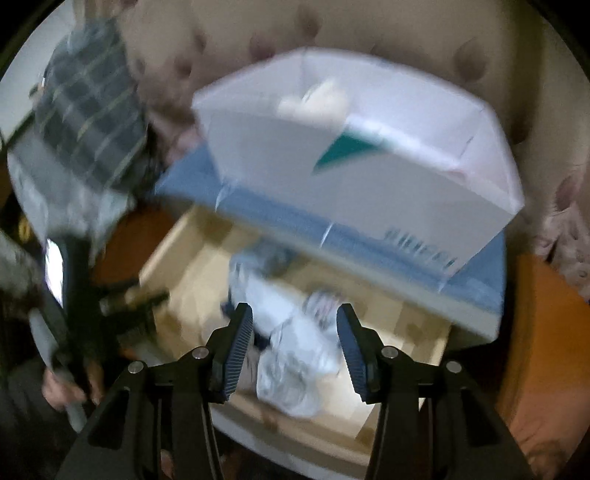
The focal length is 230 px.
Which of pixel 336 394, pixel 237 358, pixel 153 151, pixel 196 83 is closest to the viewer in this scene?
pixel 237 358

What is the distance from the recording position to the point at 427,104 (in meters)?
0.23

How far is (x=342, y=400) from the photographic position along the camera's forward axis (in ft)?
0.83

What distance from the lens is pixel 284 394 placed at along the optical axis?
206 millimetres

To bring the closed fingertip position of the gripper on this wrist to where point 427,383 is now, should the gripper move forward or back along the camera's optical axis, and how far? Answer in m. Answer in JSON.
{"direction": "back", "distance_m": 0.069}

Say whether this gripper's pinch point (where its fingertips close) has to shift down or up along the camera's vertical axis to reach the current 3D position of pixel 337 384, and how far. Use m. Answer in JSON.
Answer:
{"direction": "down", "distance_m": 0.144}

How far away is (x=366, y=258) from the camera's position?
19.9 cm

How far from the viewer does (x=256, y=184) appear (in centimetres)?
23.2

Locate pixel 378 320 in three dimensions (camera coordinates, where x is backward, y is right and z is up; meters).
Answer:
(-0.302, 0.120, -0.102)

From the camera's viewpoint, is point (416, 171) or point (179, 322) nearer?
point (416, 171)

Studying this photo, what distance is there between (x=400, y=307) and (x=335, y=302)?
0.12 meters

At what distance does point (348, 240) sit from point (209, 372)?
167 mm

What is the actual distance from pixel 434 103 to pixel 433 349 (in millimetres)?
325

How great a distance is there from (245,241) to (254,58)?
16.65 inches

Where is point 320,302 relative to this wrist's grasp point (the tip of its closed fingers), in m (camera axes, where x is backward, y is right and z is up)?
(-0.147, 0.030, -0.028)

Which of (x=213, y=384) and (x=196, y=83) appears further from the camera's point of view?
(x=196, y=83)

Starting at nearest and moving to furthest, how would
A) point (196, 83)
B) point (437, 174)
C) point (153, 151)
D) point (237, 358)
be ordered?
point (237, 358) → point (437, 174) → point (196, 83) → point (153, 151)

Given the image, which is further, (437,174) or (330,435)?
(330,435)

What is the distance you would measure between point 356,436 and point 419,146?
1.400ft

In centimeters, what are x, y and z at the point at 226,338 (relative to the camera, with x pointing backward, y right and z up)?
(-8.5, -2.8, -3.6)

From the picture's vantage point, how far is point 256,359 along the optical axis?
25.0 cm

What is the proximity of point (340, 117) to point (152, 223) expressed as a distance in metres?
0.86

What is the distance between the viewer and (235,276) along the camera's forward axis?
0.938ft

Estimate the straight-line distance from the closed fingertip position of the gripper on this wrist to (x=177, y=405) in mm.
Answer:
88

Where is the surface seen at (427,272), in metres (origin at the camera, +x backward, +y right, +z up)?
(-0.187, 0.124, -0.021)

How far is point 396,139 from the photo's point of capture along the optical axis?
0.29m

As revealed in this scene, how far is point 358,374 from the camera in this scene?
7.7 cm
